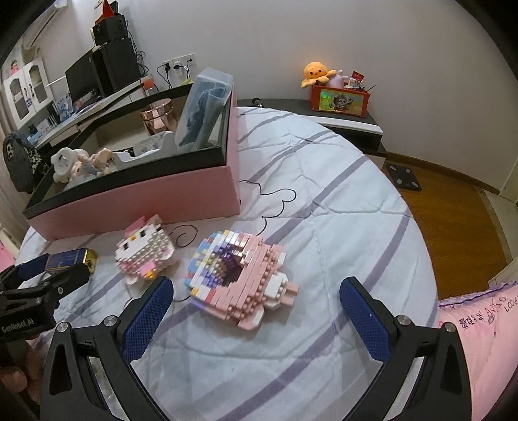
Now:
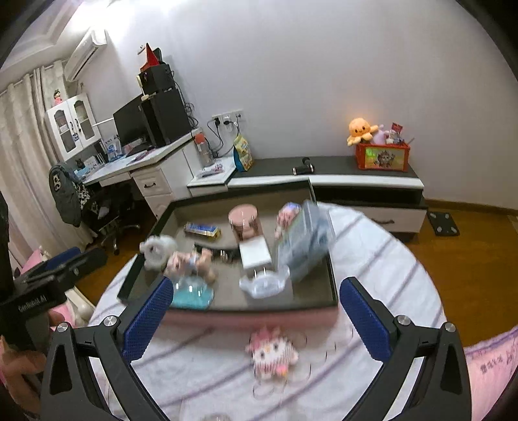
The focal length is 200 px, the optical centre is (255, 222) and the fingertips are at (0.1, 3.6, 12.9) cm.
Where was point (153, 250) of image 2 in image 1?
[61, 158]
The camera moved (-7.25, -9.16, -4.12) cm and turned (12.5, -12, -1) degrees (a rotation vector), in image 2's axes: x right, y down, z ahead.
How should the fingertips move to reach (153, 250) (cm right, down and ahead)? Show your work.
Match in image 1: (61, 158)
Lens distortion: too large to triangulate
Depth by eye ≈ 27.7 cm
Right of the camera ≈ -15.5 cm
Down from the camera ≈ 4.3 cm
From the fingertips = (right, down, depth) − fingertips = (-15.5, 4.3, 27.7) − (0.1, 3.6, 12.9) = (-15.6, 0.7, 14.8) cm
Would closing now pinch that exact spot? no
